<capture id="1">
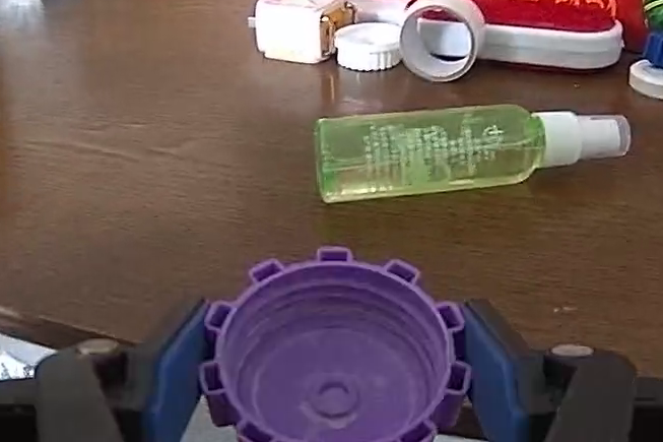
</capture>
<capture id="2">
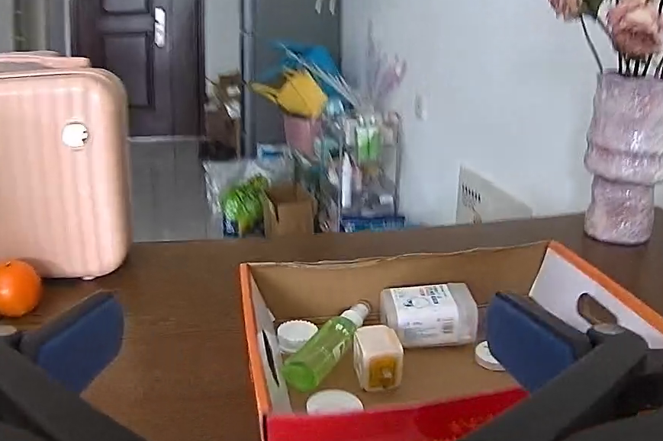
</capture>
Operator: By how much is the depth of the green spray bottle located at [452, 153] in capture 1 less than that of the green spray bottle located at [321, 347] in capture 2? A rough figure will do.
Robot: 0.16 m
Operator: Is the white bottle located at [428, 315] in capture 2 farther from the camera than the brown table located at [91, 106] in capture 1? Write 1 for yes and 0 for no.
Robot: 1
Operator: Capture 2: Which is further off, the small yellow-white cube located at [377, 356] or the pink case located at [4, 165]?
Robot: The pink case
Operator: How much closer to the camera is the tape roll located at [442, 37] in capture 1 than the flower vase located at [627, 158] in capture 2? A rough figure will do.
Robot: 0.27 m
